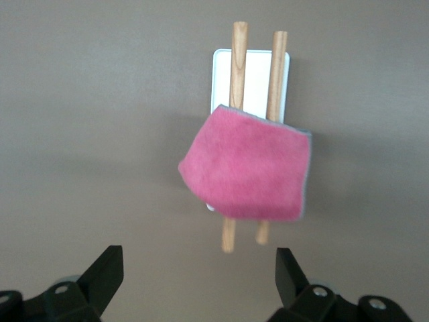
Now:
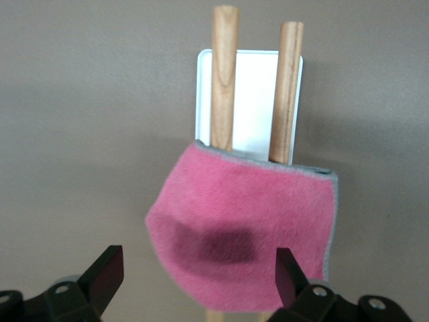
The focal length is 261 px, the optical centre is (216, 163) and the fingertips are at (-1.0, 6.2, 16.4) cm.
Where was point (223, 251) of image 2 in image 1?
[237, 175]
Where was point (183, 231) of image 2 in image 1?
[209, 165]
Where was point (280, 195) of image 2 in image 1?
[273, 140]
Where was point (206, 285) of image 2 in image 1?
[225, 199]
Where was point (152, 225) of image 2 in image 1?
[185, 168]
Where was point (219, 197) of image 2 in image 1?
[235, 138]
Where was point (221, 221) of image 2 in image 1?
[236, 153]
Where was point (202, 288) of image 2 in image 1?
[222, 201]
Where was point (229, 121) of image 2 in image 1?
[242, 91]
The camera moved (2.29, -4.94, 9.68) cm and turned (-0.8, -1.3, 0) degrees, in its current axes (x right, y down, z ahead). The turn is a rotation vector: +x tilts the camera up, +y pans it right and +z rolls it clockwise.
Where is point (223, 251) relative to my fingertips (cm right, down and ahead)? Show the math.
Same point in image 1: (237, 175)
Lens distortion: small
Without the rotation = (237, 175) rotated by (0.8, 1.3, 0) degrees = (243, 171)
Disparity in y = 171 - 251 = -80 px
Pixels from centre = 171 - 163 = 8 px
Depth = (focal length * move down - pixels from centre * move ahead) / disparity = (261 * (-4.94) - 8 * 9.68) / (-80) = (-1289.34 - 77.44) / (-80) = -1366.78 / (-80) = 17.1 cm
Right of the camera = (x - centre x) * depth / focal length = (223 - 216) * 17.1 / 261 = 0.5 cm
Down from the camera = (y - centre y) * depth / focal length = (251 - 163) * 17.1 / 261 = 5.8 cm
From the fingertips = (right, down, depth) - fingertips = (0.5, 5.8, 17.1) - (-1.0, 6.2, 16.4) = (1.5, -0.4, 0.7) cm
Would closing now pinch that exact spot? maybe
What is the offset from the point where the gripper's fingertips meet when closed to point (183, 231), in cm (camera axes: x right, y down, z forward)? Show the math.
Same point in image 1: (209, 165)
Lens distortion: small
Without the rotation = (209, 165) rotated by (0.8, 1.3, 0) degrees = (215, 161)
Disparity in y = 161 - 231 = -70 px
Pixels from centre = 161 - 163 = -2 px
Depth = (focal length * move down - pixels from centre * move ahead) / disparity = (261 * (-4.94) - (-2) * 9.68) / (-70) = (-1289.34 - (-19.36)) / (-70) = -1269.98 / (-70) = 18.1 cm
Right of the camera = (x - centre x) * depth / focal length = (183 - 216) * 18.1 / 261 = -2.3 cm
Down from the camera = (y - centre y) * depth / focal length = (231 - 163) * 18.1 / 261 = 4.7 cm
From the fingertips = (right, down, depth) - fingertips = (-2.3, 4.7, 18.1) - (-1.0, 6.2, 16.4) = (-1.3, -1.5, 1.7) cm
Would closing now pinch that exact spot? no
